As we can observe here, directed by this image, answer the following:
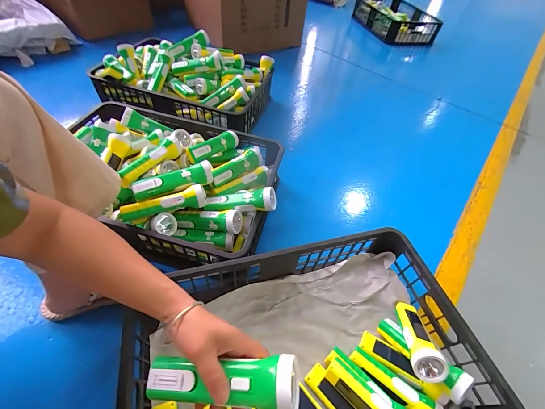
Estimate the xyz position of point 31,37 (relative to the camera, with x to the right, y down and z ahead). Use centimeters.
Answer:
(-102.5, -70.9, 110.0)

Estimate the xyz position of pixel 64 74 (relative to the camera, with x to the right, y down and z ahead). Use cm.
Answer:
(-100.0, -62.6, 124.4)

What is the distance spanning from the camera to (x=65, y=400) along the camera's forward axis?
45.5 cm

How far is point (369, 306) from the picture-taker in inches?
24.20

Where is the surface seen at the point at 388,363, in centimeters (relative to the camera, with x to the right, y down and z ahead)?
(23.2, 31.8, 51.7)

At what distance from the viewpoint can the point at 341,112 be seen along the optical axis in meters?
1.772

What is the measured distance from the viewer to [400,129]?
1717mm

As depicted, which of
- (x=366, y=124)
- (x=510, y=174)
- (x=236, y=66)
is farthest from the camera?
(x=366, y=124)

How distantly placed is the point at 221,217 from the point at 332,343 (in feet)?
1.204

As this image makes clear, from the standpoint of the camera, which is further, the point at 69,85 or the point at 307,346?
the point at 69,85

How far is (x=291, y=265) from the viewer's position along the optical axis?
1.945 ft

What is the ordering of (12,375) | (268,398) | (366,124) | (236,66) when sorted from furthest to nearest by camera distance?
(366,124) → (236,66) → (12,375) → (268,398)

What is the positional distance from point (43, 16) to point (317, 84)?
137.3cm

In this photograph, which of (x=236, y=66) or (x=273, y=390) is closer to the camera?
(x=273, y=390)

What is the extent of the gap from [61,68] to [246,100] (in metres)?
1.007

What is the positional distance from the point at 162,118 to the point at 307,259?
2.015ft

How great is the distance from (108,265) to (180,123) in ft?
1.944

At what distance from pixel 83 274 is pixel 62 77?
55.76 inches

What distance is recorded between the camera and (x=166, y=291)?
0.307 m

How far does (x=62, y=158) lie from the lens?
0.417 metres

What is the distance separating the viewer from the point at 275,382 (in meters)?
0.264

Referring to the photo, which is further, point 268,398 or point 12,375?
point 12,375

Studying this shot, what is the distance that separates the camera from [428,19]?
2.068 m
